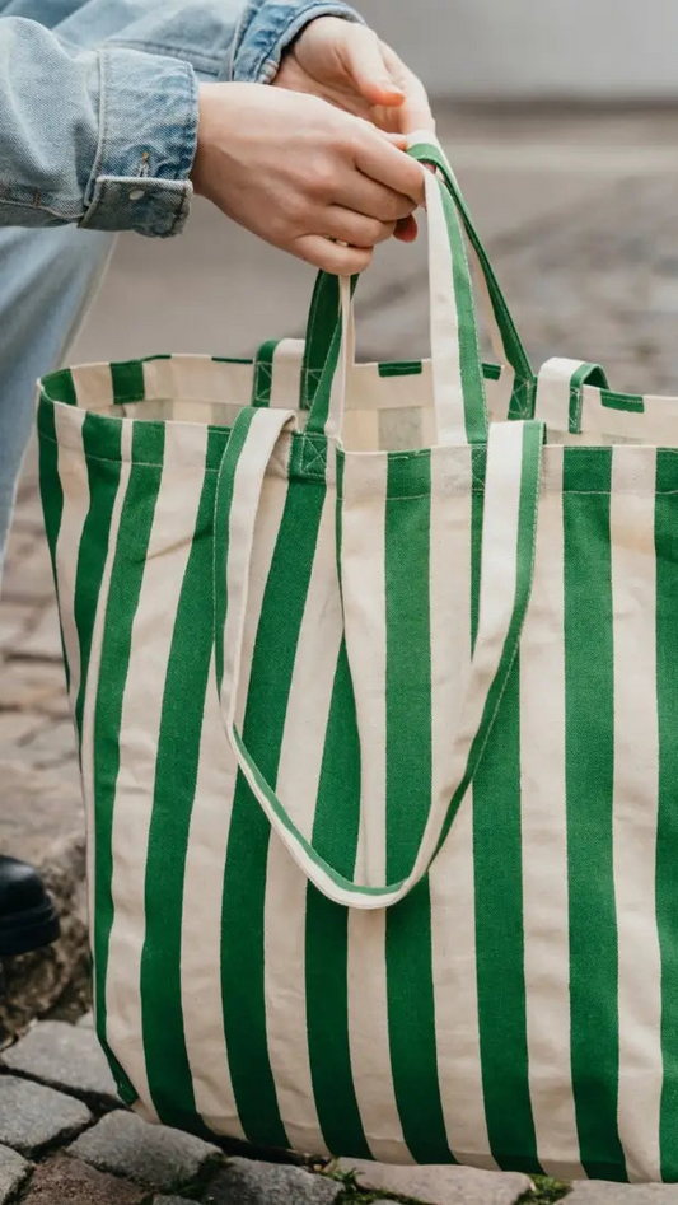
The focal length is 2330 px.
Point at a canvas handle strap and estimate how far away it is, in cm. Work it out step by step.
Pixel: (485, 658)
Opposite edges: (351, 906), (492, 425)
Apparent span = sqrt((492 - 351)**2 + (906 - 425)**2) = 501 px
Actual span ~ 27.0 cm
Depth = focal length * actual span / apparent span = 2330 * 27.0 / 501 = 125.6 cm
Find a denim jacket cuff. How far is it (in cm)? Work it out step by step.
Pixel: (144, 144)
Opposite edges: (139, 233), (149, 55)
Apparent span = sqrt((149 - 139)**2 + (233 - 55)**2) = 178 px
Actual span ~ 10.1 cm
Depth = focal length * actual span / apparent span = 2330 * 10.1 / 178 = 132.2 cm
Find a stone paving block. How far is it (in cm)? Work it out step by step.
Pixel: (145, 1152)
Opposite edges: (78, 1139), (215, 1159)
Apparent span = sqrt((215 - 78)**2 + (1159 - 1139)**2) = 138 px
Actual span ~ 9.0 cm
Depth = focal length * actual span / apparent span = 2330 * 9.0 / 138 = 152.0 cm
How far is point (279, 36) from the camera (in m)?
1.531
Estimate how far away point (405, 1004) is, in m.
1.290
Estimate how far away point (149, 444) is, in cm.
133.2
